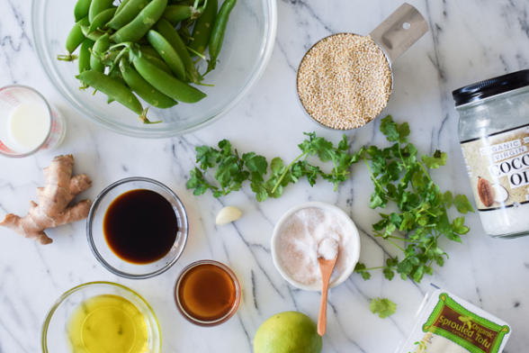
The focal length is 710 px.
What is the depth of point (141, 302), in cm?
58.7
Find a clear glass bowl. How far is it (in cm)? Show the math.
Pixel: (103, 245)
Endpoints: (108, 185), (158, 274)
Apparent span = sqrt((158 - 108)**2 + (274 - 185)**2) = 102 px
Real span ~ 8.4 cm
Depth = focal length * real span / apparent span = 710 * 8.4 / 102 = 58.5 cm
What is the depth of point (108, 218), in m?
0.587
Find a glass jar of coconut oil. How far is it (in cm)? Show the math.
Pixel: (497, 149)
Endpoints: (491, 79), (504, 236)
Apparent span = sqrt((504 - 491)**2 + (236 - 79)**2) = 158 px
Real span ~ 12.2 cm
Depth = focal length * real span / apparent span = 710 * 12.2 / 158 = 54.8 cm
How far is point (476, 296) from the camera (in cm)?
60.4
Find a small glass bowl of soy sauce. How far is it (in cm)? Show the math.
Pixel: (137, 228)
Endpoints: (135, 278), (139, 177)
Apparent span = sqrt((139 - 135)**2 + (278 - 177)**2) = 101 px
Real span ~ 8.3 cm
Depth = focal length * real span / apparent span = 710 * 8.3 / 101 = 58.3 cm
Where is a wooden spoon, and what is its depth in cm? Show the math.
Pixel: (325, 282)
Endpoints: (320, 335), (336, 249)
Apparent span = sqrt((336 - 320)**2 + (335 - 249)**2) = 87 px
Real span ~ 7.1 cm
Depth = focal length * real span / apparent span = 710 * 7.1 / 87 = 57.9 cm
